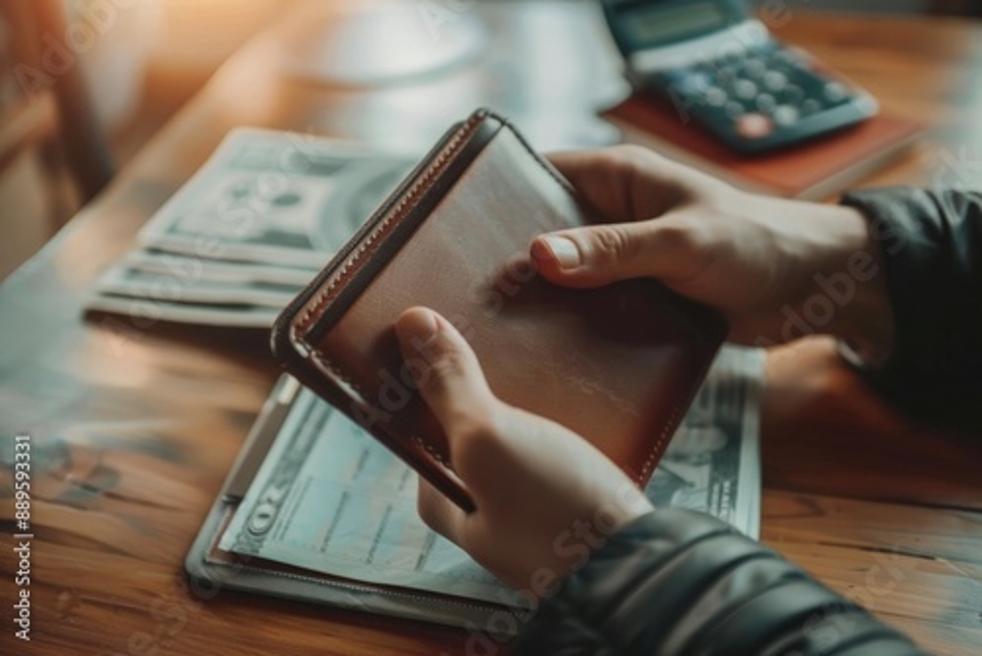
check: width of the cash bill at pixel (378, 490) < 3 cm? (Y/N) N.
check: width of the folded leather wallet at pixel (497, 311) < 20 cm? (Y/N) Y.
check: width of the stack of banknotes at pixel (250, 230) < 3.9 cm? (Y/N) N.
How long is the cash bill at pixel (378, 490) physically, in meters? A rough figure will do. 0.15 m or so.
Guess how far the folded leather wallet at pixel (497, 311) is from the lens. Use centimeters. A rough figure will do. 45 cm.
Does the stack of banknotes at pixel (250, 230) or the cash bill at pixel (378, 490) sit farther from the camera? The stack of banknotes, it's more distant.
